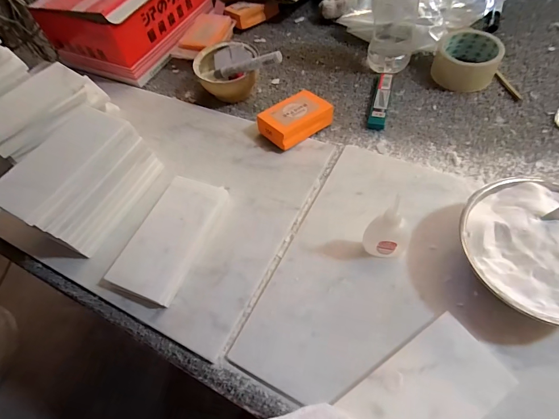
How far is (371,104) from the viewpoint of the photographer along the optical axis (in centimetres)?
51.1

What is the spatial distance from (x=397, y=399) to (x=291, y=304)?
126 millimetres

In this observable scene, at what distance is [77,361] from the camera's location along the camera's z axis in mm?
1153

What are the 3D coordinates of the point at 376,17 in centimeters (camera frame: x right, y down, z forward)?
(14.6, -28.8, 51.5)

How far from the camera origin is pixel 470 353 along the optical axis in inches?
12.01

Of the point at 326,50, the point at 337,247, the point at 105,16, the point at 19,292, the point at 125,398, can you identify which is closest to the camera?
the point at 337,247

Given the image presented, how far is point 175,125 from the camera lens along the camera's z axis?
20.57 inches

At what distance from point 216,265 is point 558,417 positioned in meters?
0.34

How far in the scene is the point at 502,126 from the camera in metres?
0.47

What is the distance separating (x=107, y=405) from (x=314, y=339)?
1.05 metres

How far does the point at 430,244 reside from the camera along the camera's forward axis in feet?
1.22

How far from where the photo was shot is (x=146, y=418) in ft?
3.56

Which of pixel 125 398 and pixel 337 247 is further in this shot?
pixel 125 398

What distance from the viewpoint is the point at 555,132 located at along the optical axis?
1.483 feet

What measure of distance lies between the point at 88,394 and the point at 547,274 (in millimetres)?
1278

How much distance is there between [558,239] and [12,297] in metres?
1.56

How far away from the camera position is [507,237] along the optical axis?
31.9 centimetres

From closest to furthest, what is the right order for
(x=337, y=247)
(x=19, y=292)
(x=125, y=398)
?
(x=337, y=247)
(x=125, y=398)
(x=19, y=292)

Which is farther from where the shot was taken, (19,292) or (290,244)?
(19,292)

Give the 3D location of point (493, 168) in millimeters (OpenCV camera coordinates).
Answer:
(271, -52, 432)

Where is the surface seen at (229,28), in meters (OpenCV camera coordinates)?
(-0.092, -0.334, 0.636)

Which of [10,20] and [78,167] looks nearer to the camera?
[78,167]

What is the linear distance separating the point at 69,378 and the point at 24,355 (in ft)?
0.59
